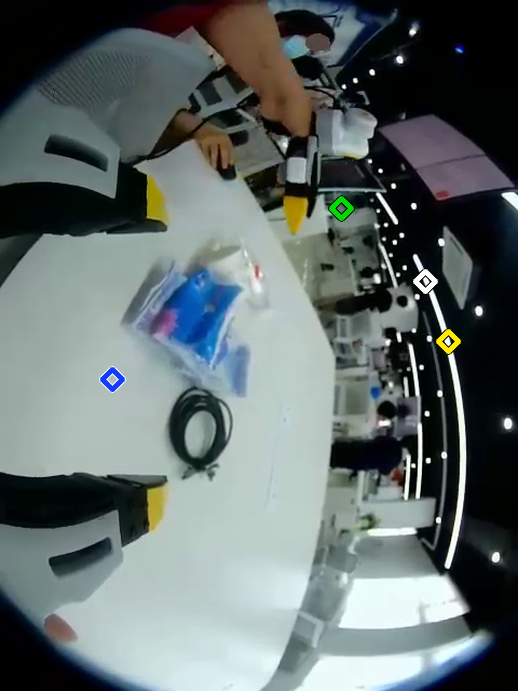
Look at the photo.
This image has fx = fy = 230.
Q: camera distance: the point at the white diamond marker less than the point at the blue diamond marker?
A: No.
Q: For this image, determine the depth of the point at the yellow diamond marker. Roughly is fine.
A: 3.4 m.
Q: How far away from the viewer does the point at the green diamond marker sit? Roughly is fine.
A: 4.8 m.
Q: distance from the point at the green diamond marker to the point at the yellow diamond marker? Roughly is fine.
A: 4.0 m.
